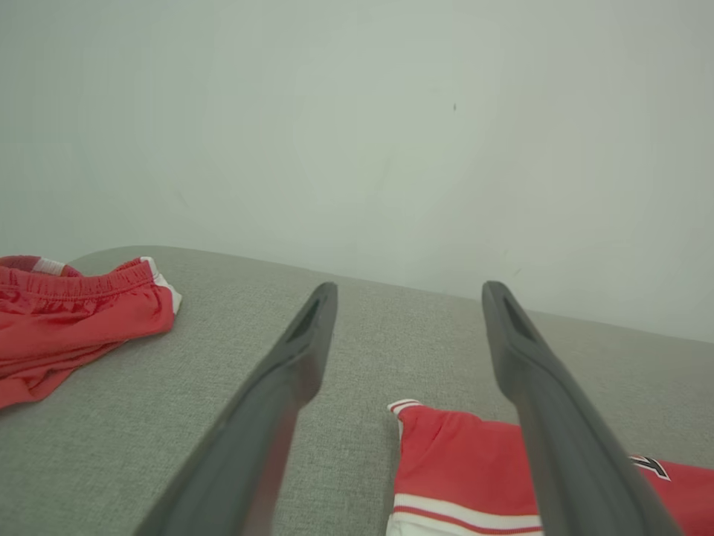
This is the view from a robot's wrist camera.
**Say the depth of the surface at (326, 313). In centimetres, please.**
~9.8 centimetres

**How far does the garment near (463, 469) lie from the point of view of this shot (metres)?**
~0.206 metres

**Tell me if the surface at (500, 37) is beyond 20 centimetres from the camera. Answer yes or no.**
Yes

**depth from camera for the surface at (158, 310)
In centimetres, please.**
~32.0 centimetres

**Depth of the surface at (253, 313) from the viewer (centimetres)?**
~36.4 centimetres

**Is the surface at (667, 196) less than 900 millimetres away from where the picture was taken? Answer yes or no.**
Yes

